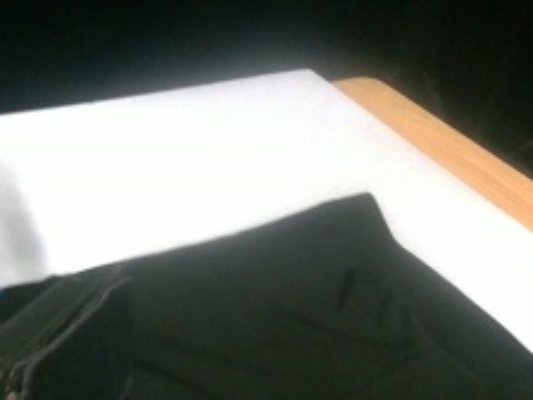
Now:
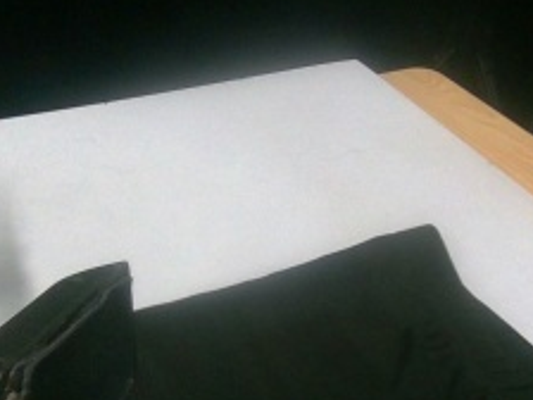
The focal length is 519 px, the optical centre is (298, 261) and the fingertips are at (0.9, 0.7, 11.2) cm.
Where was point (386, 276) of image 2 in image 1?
[332, 233]
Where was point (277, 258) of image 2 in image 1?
[246, 219]
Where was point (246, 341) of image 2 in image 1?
[221, 279]
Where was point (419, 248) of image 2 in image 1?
[359, 211]
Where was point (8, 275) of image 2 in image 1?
[15, 236]
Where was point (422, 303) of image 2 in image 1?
[361, 251]
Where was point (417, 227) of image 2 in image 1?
[357, 195]
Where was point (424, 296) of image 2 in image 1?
[363, 248]
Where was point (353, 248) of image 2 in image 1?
[305, 212]
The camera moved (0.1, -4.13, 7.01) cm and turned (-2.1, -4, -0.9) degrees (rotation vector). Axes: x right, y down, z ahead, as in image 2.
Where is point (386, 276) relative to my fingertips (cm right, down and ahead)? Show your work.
Same point in image 1: (332, 233)
Lens distortion: small
Without the rotation = (332, 233) rotated by (2.1, 4, 0.9) degrees = (369, 214)
Disparity in y = 214 − 276 = -62 px
Pixels from centre = 214 − 261 = -47 px
Depth = (focal length × move down − pixels from centre × move ahead) ÷ disparity = (519 × (-4.13) − (-47) × 7.01) ÷ (-62) = (-2143.47 − (-329.47)) ÷ (-62) = -1814 ÷ (-62) = 29.3 cm
Right of the camera = (x − centre x) × depth ÷ focal length = (386 − 298) × 29.3 ÷ 519 = 5.0 cm
Down from the camera = (y − centre y) × depth ÷ focal length = (276 − 261) × 29.3 ÷ 519 = 0.8 cm
Offset = (right, down, depth) − fingertips = (5.0, 0.8, 29.3) − (0.9, 0.7, 11.2) = (4.1, 0.1, 18.1) cm
Between the fingers? no
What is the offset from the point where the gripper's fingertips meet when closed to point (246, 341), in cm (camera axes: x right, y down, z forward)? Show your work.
Same point in image 1: (221, 279)
Lens distortion: small
Without the rotation = (221, 279) rotated by (2.1, 4, 0.9) degrees = (258, 259)
Disparity in y = 259 − 341 = -82 px
Pixels from centre = 259 − 261 = -2 px
Depth = (focal length × move down − pixels from centre × move ahead) ÷ disparity = (519 × (-4.13) − (-2) × 7.01) ÷ (-82) = (-2143.47 − (-14.02)) ÷ (-82) = -2129.45 ÷ (-82) = 26.0 cm
Right of the camera = (x − centre x) × depth ÷ focal length = (246 − 298) × 26.0 ÷ 519 = -2.6 cm
Down from the camera = (y − centre y) × depth ÷ focal length = (341 − 261) × 26.0 ÷ 519 = 4.0 cm
Offset = (right, down, depth) − fingertips = (-2.6, 4.0, 26.0) − (0.9, 0.7, 11.2) = (-3.5, 3.3, 14.8) cm
Between the fingers? no
